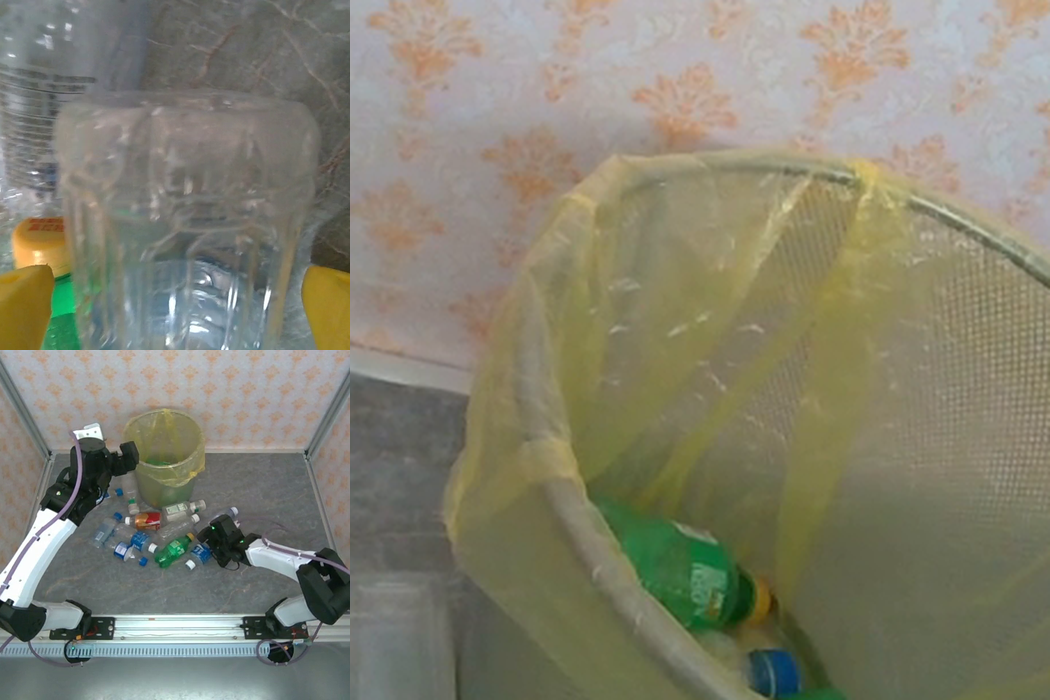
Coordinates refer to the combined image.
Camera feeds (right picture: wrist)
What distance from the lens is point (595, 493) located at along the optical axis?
476 mm

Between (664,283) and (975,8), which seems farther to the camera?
(975,8)

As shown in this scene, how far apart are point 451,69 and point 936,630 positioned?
1.241 ft

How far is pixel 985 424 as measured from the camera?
422 millimetres

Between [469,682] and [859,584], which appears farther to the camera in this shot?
[859,584]

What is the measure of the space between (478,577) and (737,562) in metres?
0.266

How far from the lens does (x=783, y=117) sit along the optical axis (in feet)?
1.659

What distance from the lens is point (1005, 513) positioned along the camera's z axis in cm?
41.8

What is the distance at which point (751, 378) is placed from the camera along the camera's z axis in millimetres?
443

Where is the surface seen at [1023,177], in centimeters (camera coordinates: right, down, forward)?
(18.9, -10.1, 54.1)

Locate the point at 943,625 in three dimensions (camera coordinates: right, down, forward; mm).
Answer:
(116, 132, 436)

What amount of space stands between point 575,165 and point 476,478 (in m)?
0.298

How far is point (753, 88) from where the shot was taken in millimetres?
492

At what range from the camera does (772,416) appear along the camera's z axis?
0.456 metres

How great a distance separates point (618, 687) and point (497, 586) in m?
0.058

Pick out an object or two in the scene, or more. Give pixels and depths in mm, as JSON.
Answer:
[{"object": "green plastic bottle", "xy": [682, 573], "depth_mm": 484}]

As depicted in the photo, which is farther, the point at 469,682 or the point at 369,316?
the point at 369,316

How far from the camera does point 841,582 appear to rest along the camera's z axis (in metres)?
0.493
